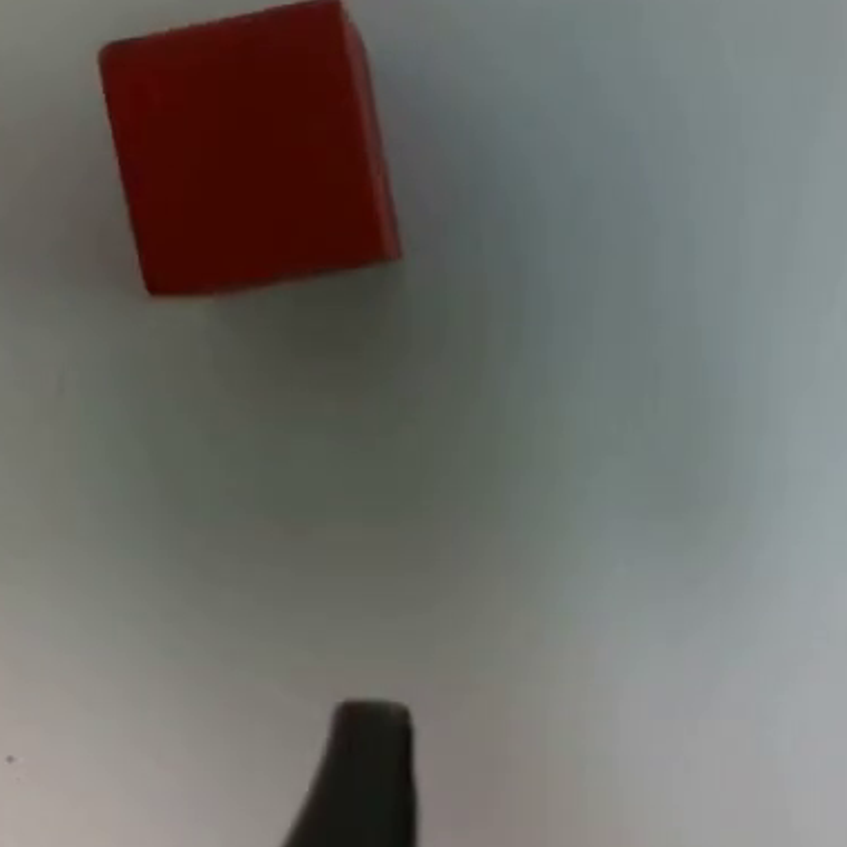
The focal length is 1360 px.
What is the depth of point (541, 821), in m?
0.32
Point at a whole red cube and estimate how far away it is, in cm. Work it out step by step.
Location: (244, 117)
Edge pixels: (224, 20), (276, 279)
Size in the image = sqrt((276 - 224)^2 + (279 - 20)^2) = 264 px
True size: about 5.1 cm
Depth = focal length * true size / size in the image = 1360 * 5.1 / 264 = 26.3 cm
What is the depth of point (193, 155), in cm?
26.7
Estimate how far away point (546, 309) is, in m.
0.31
